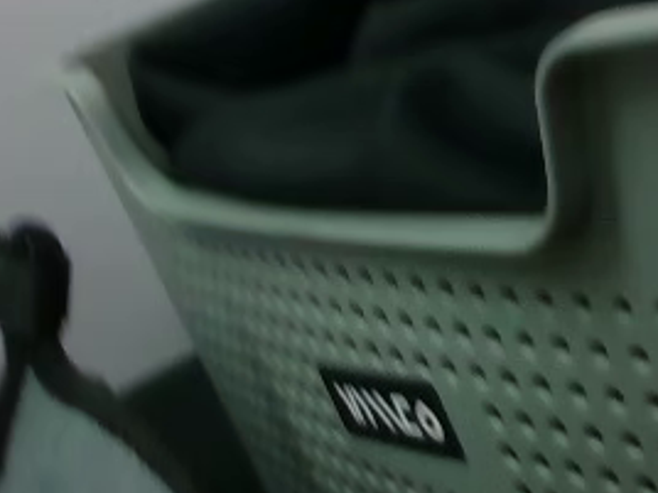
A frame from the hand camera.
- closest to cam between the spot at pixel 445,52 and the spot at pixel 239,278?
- Comparing how far the spot at pixel 445,52 and the spot at pixel 239,278 are from the camera, the nearer is the spot at pixel 445,52.
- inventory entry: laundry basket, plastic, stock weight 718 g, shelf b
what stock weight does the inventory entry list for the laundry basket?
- the entry lists a stock weight of 718 g.
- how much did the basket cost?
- can't tell from the photo
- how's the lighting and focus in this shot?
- it's dim and rather blurry, especially on the left side.
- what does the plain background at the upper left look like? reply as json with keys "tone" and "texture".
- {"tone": "pale grey", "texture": "smooth and blurred"}
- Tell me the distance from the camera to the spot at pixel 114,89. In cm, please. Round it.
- In this image, the depth of the spot at pixel 114,89 is roughly 42 centimeters.
